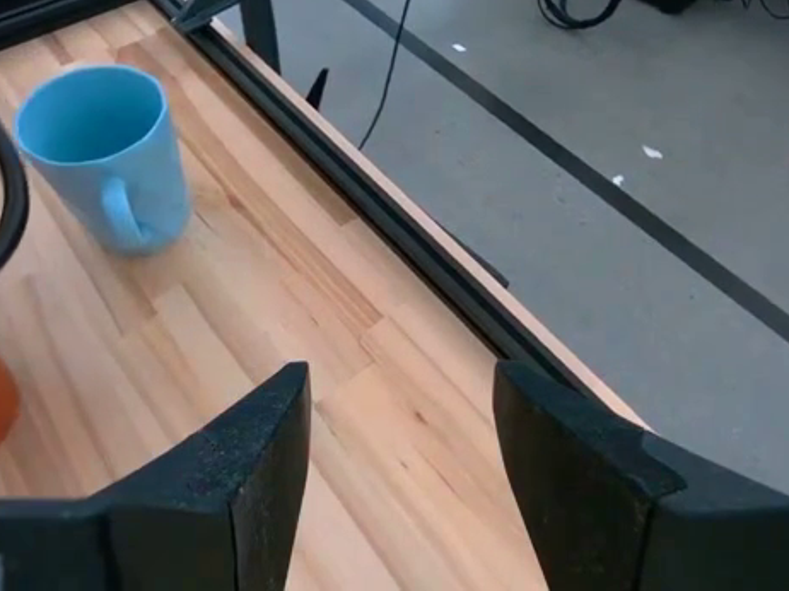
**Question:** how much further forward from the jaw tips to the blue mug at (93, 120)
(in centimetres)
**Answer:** Approx. 28.9 centimetres.

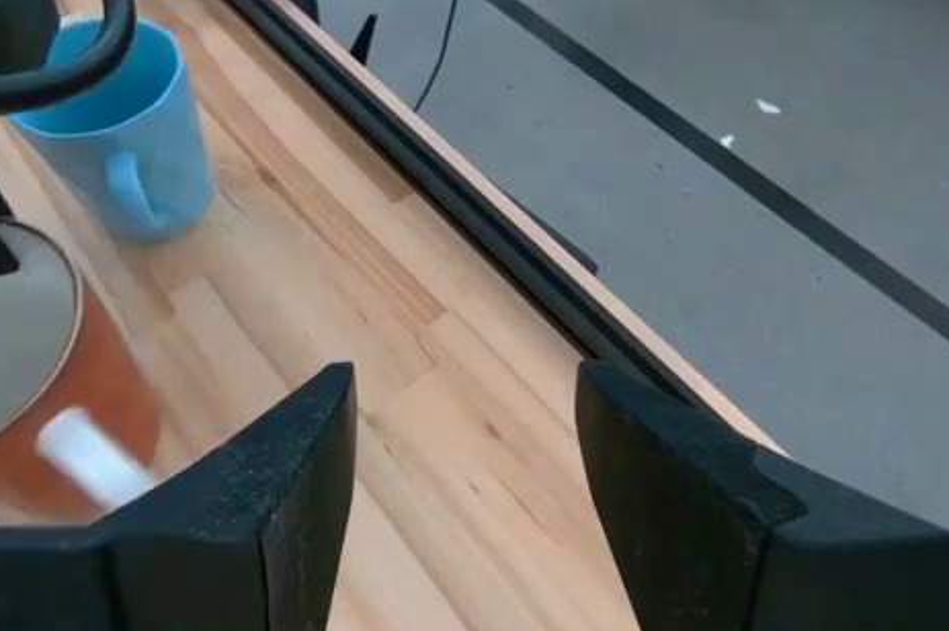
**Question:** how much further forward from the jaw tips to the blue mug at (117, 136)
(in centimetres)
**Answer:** Approx. 21.8 centimetres.

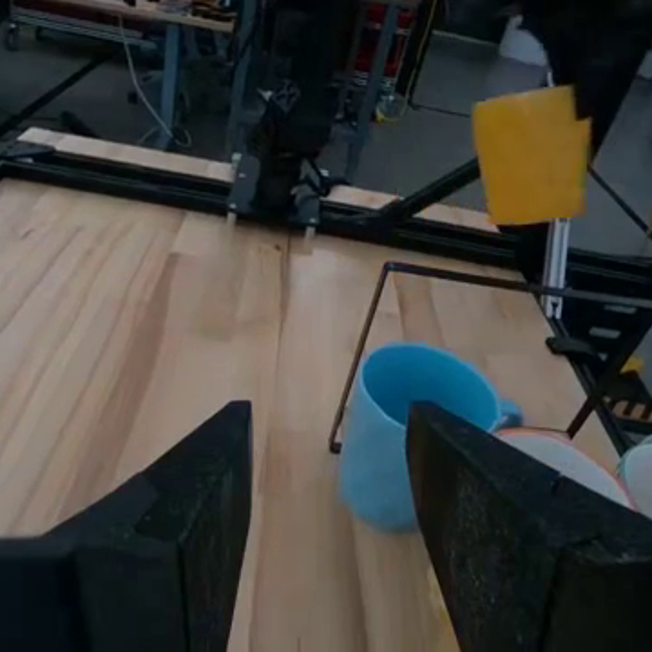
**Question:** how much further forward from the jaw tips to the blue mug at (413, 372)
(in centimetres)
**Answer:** Approx. 27.9 centimetres.

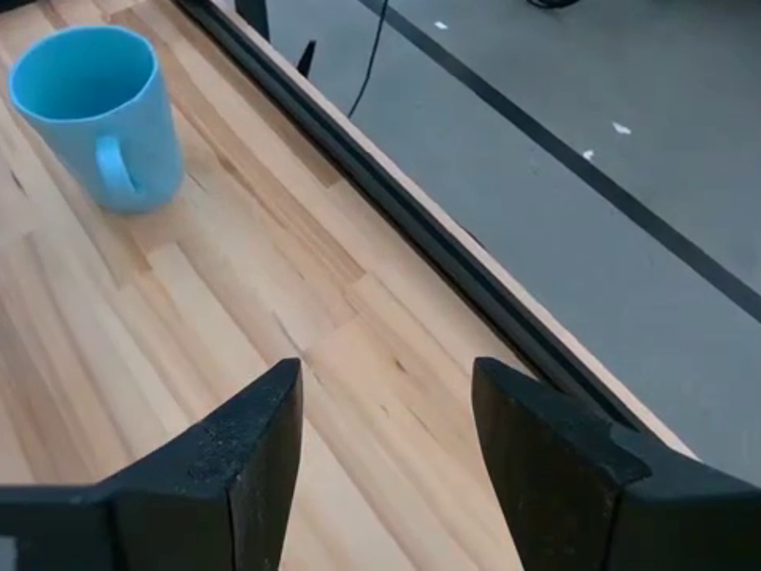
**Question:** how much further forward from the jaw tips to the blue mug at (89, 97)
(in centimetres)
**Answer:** Approx. 28.9 centimetres.

